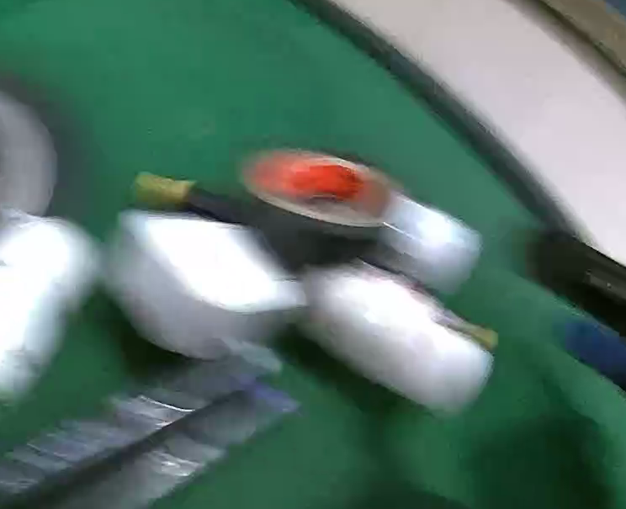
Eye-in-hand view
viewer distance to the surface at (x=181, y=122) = 0.241 meters
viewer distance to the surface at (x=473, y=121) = 0.389 meters
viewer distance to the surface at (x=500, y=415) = 0.197 meters
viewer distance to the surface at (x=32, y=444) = 0.117 meters
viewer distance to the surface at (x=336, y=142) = 0.279 meters
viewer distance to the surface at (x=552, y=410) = 0.214 meters
